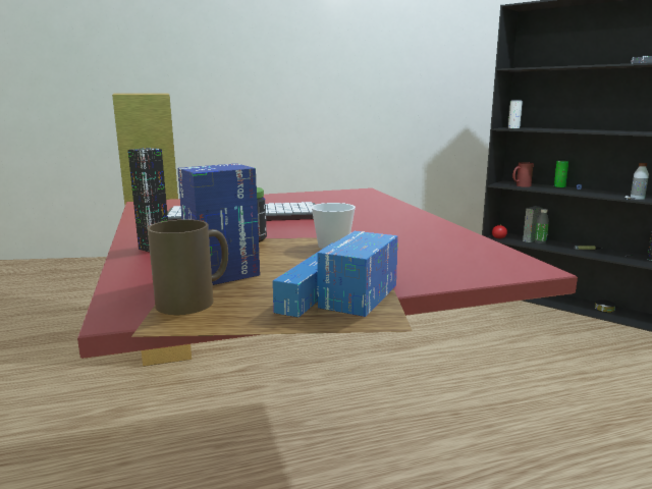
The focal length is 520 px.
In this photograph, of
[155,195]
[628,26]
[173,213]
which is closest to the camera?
[155,195]

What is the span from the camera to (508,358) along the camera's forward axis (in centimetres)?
205.2

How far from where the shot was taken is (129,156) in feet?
3.003

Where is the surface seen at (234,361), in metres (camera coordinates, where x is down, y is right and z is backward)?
(0.460, -0.360, -2.037)

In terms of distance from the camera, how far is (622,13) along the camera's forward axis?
2261 millimetres

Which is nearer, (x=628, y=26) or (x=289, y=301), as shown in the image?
(x=289, y=301)

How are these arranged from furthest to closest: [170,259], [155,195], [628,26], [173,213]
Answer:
[628,26], [173,213], [155,195], [170,259]

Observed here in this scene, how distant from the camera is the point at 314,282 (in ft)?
2.280

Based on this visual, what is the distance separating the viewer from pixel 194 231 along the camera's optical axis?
2.144ft

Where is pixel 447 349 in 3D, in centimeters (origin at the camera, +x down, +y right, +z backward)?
(43.3, 50.0, -212.0)

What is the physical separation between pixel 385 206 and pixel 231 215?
0.644 metres

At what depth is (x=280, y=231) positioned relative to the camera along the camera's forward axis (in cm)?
108.9

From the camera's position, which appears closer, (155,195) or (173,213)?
(155,195)

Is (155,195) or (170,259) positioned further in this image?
(155,195)

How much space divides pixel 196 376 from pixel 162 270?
1377 mm

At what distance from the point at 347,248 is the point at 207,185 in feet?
0.731

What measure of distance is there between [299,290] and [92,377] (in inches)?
62.25

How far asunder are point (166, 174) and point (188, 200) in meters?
1.156

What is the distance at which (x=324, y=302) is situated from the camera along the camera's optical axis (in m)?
0.685

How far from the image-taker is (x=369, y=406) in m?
1.732

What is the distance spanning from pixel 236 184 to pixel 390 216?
0.543m

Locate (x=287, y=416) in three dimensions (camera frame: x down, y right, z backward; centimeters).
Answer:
(56.0, -12.5, -168.4)

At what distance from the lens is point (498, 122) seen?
2.585 meters
